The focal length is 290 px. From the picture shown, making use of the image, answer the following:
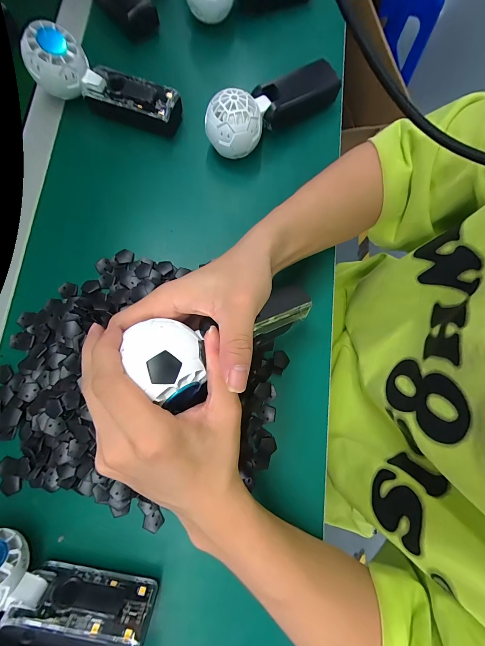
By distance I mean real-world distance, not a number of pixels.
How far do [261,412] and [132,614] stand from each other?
0.19 metres

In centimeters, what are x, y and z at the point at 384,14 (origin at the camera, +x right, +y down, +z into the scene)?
(50.0, -108.6, 100.3)

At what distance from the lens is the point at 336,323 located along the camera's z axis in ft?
1.69

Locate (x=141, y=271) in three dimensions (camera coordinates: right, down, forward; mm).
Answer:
(-109, -56, 309)

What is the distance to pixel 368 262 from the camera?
0.50 meters

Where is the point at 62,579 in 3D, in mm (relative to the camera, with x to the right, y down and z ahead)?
(-151, 215, 239)

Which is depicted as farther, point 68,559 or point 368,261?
point 368,261

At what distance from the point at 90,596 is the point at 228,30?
25.34 inches

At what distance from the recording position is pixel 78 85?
32.5 cm

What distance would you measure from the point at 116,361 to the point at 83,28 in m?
0.53

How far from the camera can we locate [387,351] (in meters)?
0.35

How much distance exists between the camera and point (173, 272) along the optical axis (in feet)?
1.04

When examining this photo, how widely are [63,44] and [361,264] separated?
48.8 centimetres

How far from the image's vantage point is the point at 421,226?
30.1cm

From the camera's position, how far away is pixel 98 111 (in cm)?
35.0

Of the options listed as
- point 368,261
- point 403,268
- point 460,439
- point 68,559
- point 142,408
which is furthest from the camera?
point 368,261

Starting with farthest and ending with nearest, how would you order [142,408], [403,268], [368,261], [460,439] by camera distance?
1. [368,261]
2. [403,268]
3. [460,439]
4. [142,408]

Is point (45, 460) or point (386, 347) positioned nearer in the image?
point (45, 460)

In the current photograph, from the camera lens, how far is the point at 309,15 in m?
0.38

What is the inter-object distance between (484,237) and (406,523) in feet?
0.81

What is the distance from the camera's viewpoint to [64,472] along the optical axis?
268 mm

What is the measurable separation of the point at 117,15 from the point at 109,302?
0.40 meters
